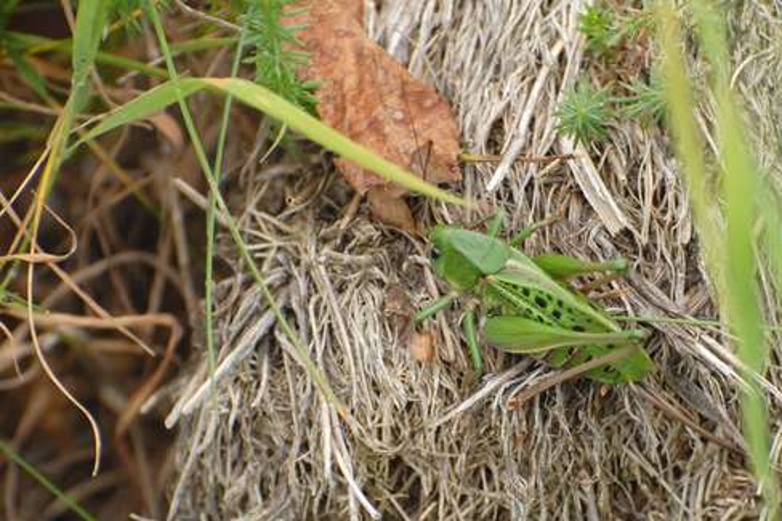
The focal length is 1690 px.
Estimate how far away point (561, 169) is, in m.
0.254
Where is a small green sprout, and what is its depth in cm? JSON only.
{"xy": [584, 113], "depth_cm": 24.7}
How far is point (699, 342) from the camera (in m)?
0.243
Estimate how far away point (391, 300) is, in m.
0.256
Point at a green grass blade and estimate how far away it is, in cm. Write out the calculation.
Pixel: (278, 114)
Edges: (117, 108), (467, 204)
Span in the image = sqrt((467 - 117)^2 + (204 - 108)^2) = 363 px
Real span: about 4.6 cm
Distance = focal length * real span / span in the image = 1690 * 4.6 / 363 = 21.4 cm
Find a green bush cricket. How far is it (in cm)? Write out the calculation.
Pixel: (534, 306)
Edges: (430, 236), (644, 374)
Span in the image = sqrt((644 - 430)^2 + (374 - 236)^2) = 255 px
Real span: about 3.6 cm
Distance = focal length * real span / span in the image = 1690 * 3.6 / 255 = 23.9 cm
